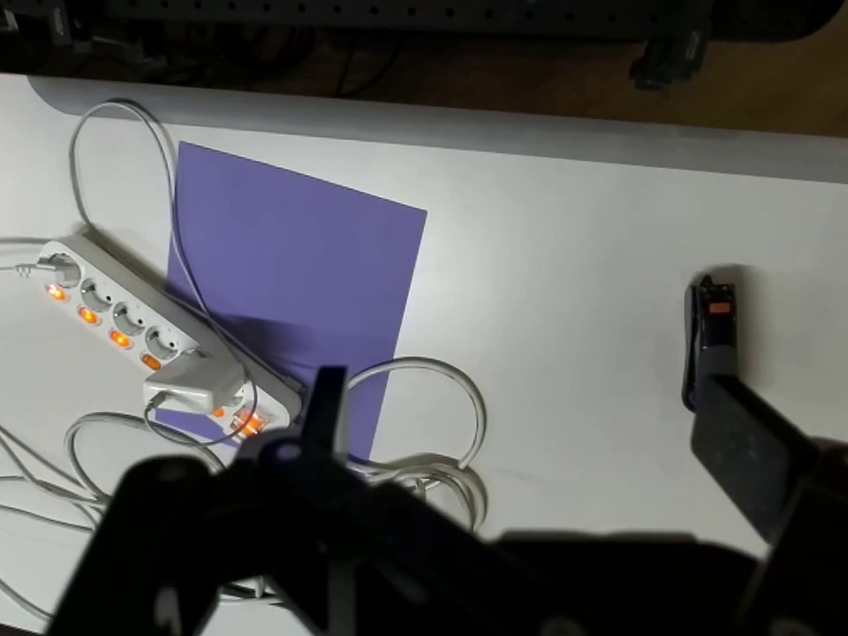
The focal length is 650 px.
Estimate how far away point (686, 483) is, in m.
0.642
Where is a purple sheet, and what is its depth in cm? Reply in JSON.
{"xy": [300, 246], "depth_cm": 65.0}
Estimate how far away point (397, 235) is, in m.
0.624
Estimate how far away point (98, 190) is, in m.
0.683
